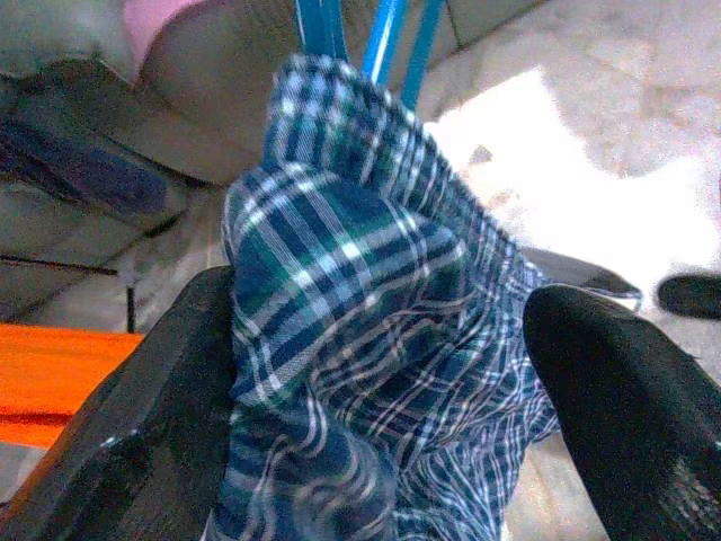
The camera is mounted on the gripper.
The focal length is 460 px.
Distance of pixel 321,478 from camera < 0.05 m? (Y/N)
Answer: N
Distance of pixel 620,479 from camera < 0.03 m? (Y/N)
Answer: N
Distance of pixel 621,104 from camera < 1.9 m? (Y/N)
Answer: Y
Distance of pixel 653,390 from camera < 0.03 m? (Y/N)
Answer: N
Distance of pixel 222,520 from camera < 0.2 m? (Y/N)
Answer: Y
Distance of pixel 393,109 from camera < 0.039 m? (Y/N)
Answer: N
